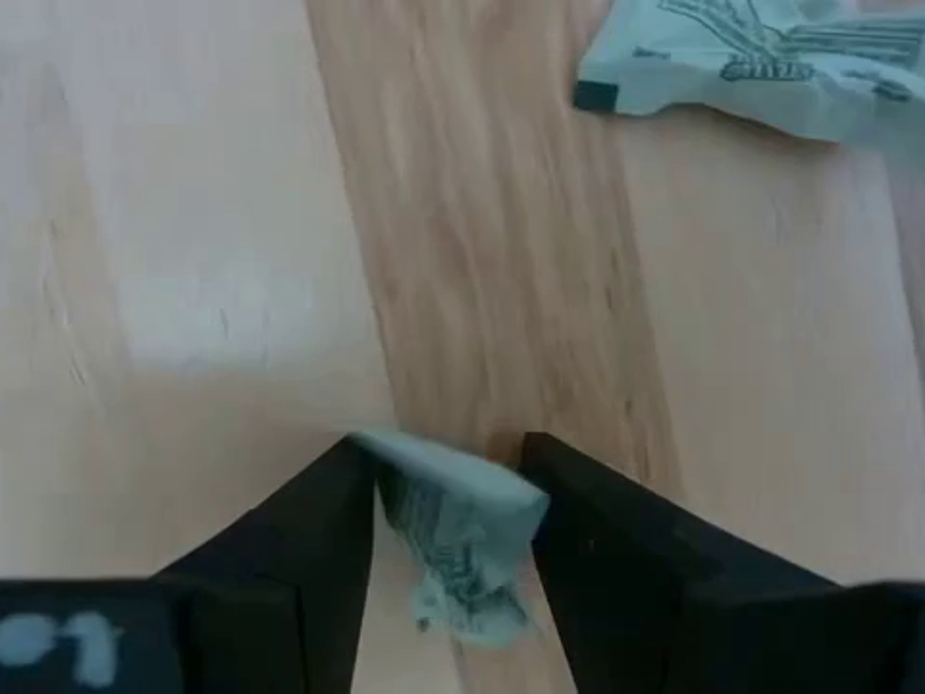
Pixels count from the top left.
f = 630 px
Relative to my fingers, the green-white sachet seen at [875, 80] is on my right.
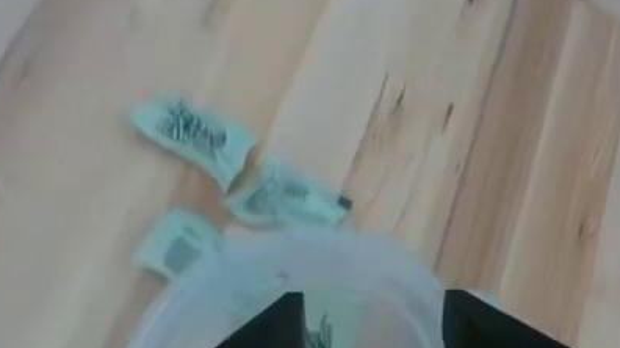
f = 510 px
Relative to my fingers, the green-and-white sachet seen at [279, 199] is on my left.
